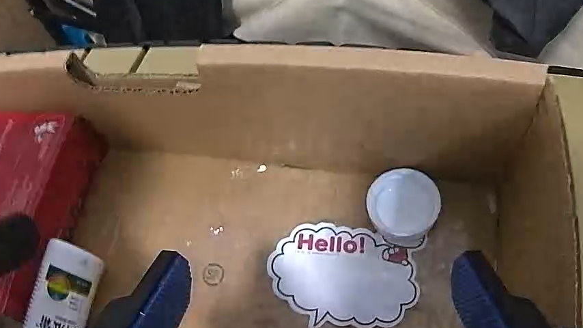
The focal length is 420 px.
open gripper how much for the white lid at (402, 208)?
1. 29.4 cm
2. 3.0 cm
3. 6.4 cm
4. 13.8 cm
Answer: 2
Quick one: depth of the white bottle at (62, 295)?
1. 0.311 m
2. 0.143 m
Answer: 2
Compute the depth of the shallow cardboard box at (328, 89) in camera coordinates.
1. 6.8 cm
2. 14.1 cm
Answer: 2
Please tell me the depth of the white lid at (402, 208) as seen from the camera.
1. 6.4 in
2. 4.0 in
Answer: 1
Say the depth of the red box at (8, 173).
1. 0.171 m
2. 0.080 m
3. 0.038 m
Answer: 1
